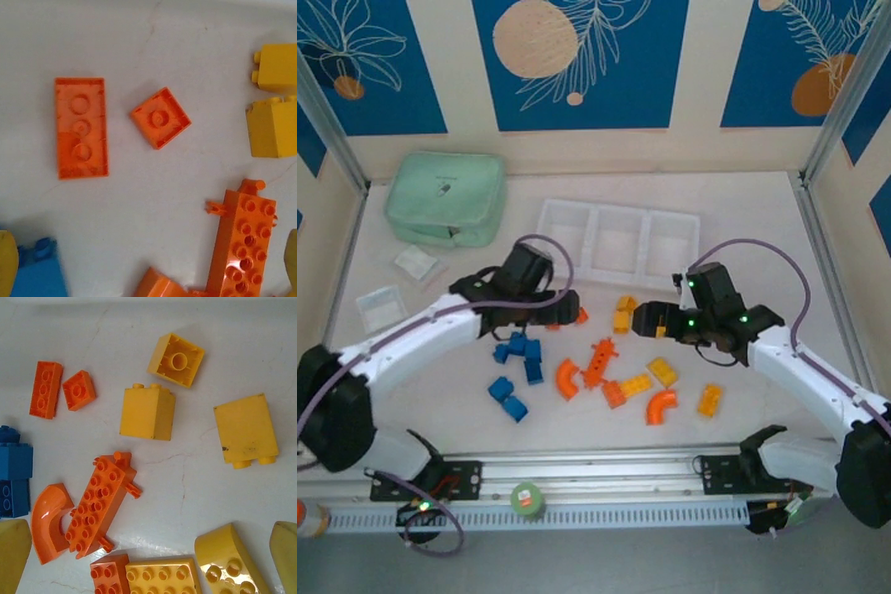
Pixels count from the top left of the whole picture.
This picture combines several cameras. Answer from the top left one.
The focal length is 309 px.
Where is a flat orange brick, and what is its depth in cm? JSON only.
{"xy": [81, 128], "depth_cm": 19.5}
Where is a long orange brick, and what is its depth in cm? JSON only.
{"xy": [243, 250], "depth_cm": 21.3}
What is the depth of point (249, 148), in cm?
24.2
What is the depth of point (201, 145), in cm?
23.0
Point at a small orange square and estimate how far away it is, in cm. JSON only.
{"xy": [161, 117], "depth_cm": 21.5}
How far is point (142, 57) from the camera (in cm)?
22.1
